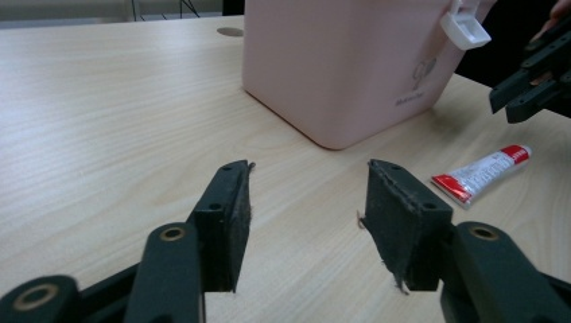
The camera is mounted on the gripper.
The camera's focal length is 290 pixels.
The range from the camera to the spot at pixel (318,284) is 16 cm.
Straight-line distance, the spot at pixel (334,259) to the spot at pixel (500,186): 19 cm.
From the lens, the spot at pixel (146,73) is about 31 cm away.
